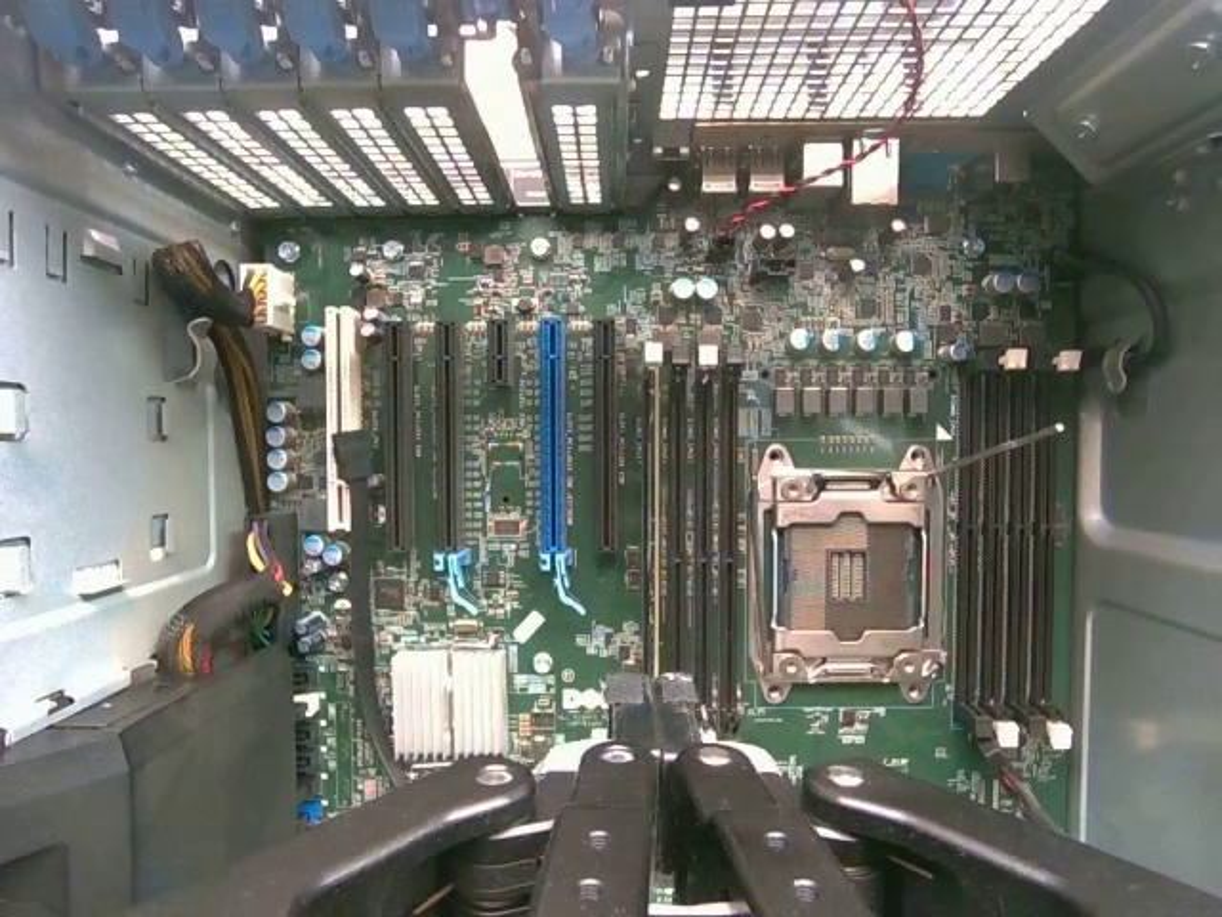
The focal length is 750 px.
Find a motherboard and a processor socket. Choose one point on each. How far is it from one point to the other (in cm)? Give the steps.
Motherboard: pixel (669, 434), depth ≈ 30.1 cm
Processor socket: pixel (846, 581), depth ≈ 30.2 cm
Gap in the image plane ≈ 9.3 cm
Depth gap = 30.2 - 30.1 = 0.1 cm
Straight-line distance = sqrt(gap in the image plane^2 + depth gap^2) = sqrt(9.3^2 + 0.1^2) = 9.3 cm
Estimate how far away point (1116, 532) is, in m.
0.28
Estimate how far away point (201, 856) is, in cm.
22.2
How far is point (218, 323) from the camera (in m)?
0.25
